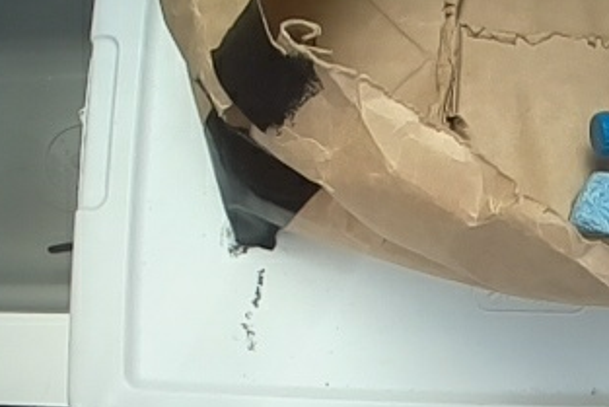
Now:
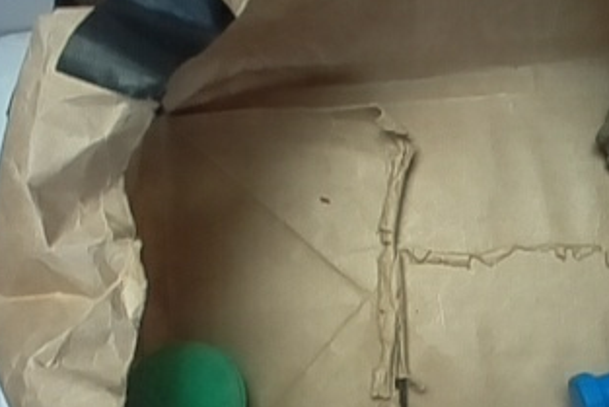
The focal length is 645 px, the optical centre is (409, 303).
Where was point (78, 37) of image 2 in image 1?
out of view
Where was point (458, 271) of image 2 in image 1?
[505, 46]
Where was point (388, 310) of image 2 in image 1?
[445, 64]
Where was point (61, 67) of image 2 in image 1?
out of view
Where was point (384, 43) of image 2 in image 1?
out of view
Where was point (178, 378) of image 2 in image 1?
hidden
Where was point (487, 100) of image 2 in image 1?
out of view
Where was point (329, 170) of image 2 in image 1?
out of view
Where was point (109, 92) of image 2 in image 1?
out of view
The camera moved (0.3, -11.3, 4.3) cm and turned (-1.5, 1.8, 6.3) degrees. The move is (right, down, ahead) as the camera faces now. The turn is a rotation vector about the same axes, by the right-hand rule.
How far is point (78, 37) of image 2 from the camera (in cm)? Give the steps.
Match in image 1: out of view, so can't triangulate
Depth by eye: about 13.5 cm
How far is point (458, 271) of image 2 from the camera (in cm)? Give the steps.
Match in image 1: (505, 46)
Lens distortion: small
Without the rotation = (505, 46) rotated by (1.5, -1.8, -6.3) degrees = (455, 19)
Parallax in y = 19 - 271 = -252 px
Pixels from centre = 19 - 303 = -284 px
Depth = (focal length * move down - pixels from centre * move ahead) / parallax = (645 * (-11.3) - (-284) * 4.3) / (-252) = (-7288.5 - (-1221.2)) / (-252) = -6067.3 / (-252) = 24.1 cm
